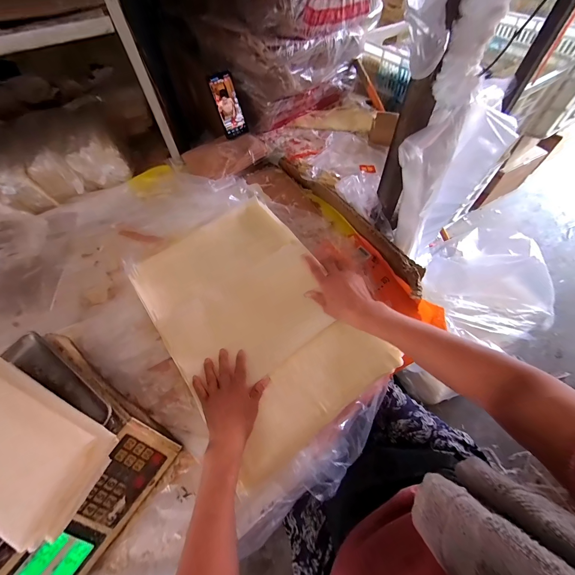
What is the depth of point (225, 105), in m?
0.773
